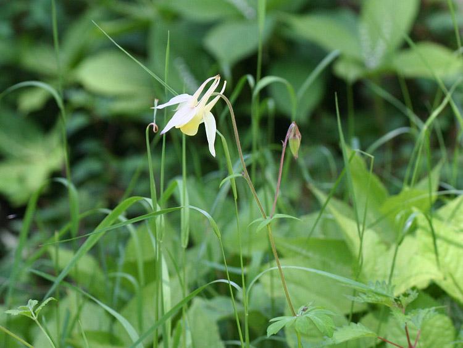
Next: overall length of the reddish stem @ x=280, y=172. In m, please.
=> 0.051 m
How long is the white petal @ x=210, y=131, measured along its longest visible side in m?
=> 0.024 m
The slender flower stem @ x=258, y=201 — how long is it in m?
=> 0.125 m
Verify: width of the white columbine flower > 0.01 m? Write 1 for yes and 0 for no.
=> 1
What width must the gripper clear to close on the slender flower stem @ x=258, y=201 in m?
=> 0.002 m
